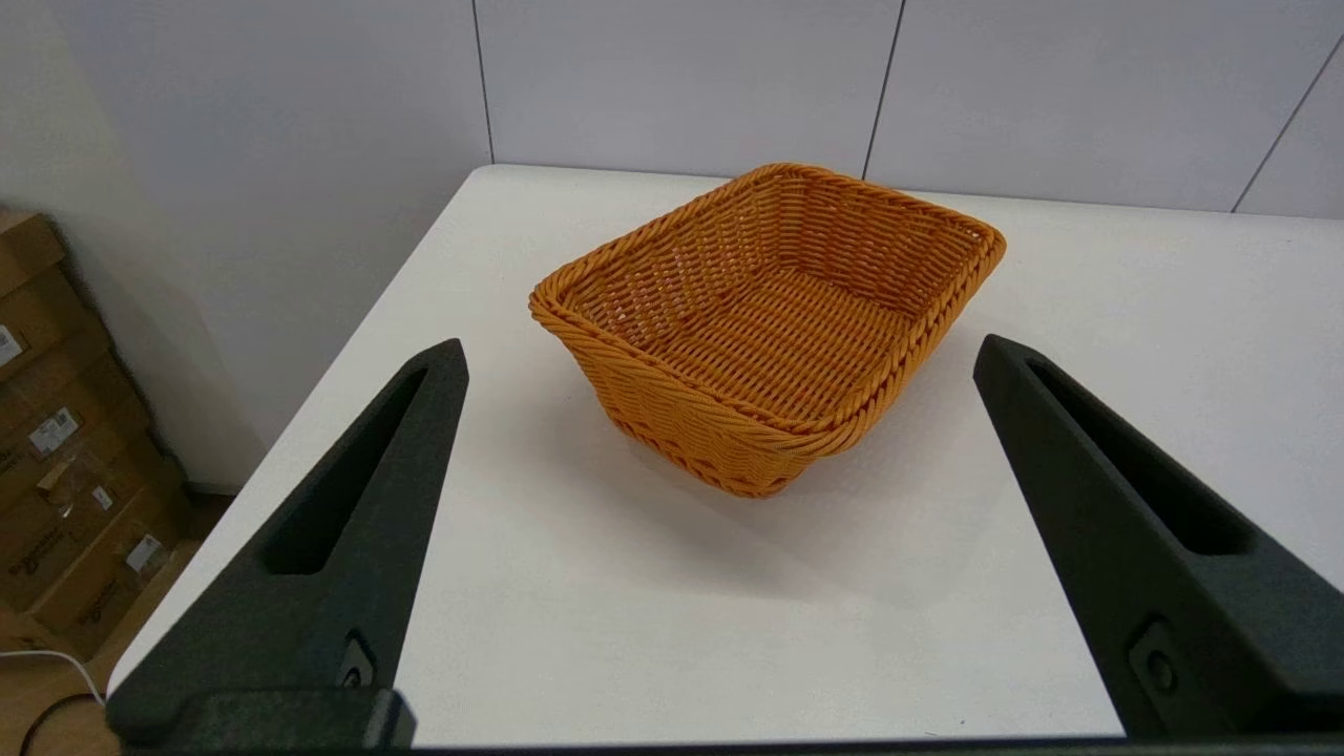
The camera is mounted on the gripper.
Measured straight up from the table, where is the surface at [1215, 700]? 230 mm
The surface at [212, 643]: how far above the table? 233 mm
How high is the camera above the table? 296 mm
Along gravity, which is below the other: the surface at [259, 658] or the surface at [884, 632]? the surface at [884, 632]
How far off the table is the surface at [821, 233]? 41 mm
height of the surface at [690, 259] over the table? 50 mm
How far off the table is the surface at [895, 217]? 74 mm
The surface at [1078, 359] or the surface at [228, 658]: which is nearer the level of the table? the surface at [1078, 359]
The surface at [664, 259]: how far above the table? 61 mm
